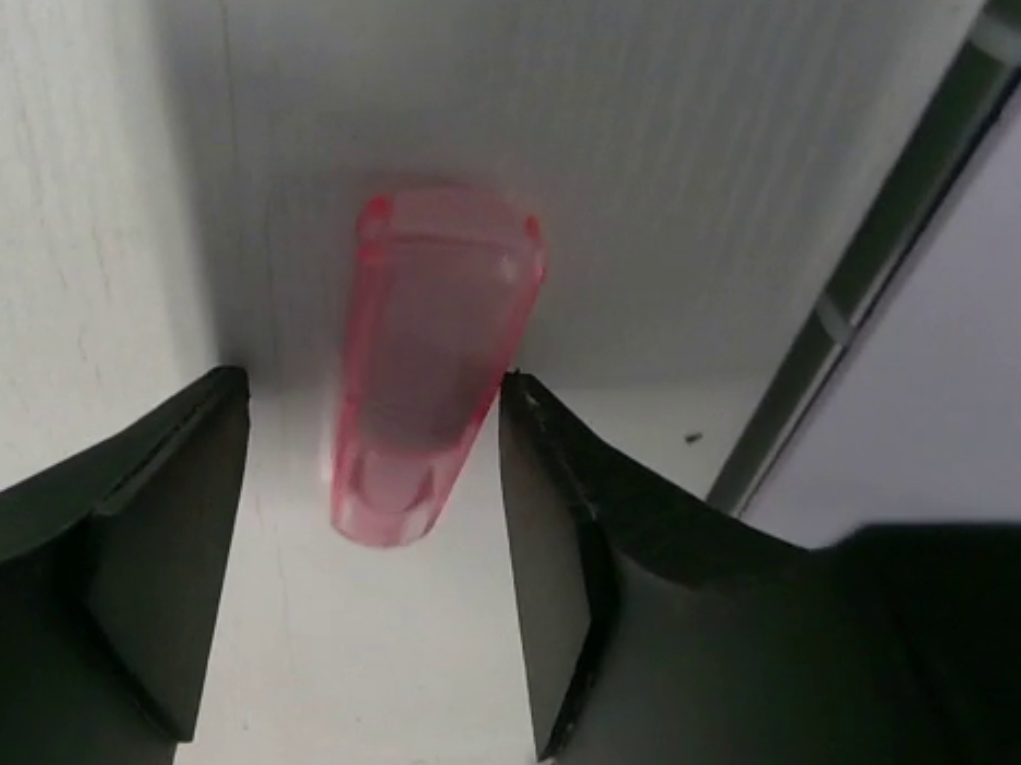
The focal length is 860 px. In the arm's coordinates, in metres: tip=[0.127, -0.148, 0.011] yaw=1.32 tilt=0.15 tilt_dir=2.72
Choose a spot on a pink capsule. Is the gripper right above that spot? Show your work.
Pink capsule: pixel (429, 361)
Where the gripper would land: (370, 388)
Error right in the picture ≈ 0.010 m
Error up in the picture ≈ 0.014 m
Picture right, in the arm's axes = (cos(yaw), sin(yaw)) = (cos(1.32), sin(1.32)) = (0.248, 0.969)
Picture up, in the arm's axes = (-sin(yaw), cos(yaw)) = (-0.969, 0.248)
Move = error right × picture right + error up × picture up = 0.010 × (0.248, 0.969) + 0.014 × (-0.969, 0.248) = (-0.011, 0.013) m
New position = tip + move = (0.127, -0.148) + (-0.011, 0.013) = (0.116, -0.135) m
Distance to move = √((-0.011)² + 0.013²) = 0.017 m
Lined up (within 0.02 m)? 0.017 < 0.02, so yes
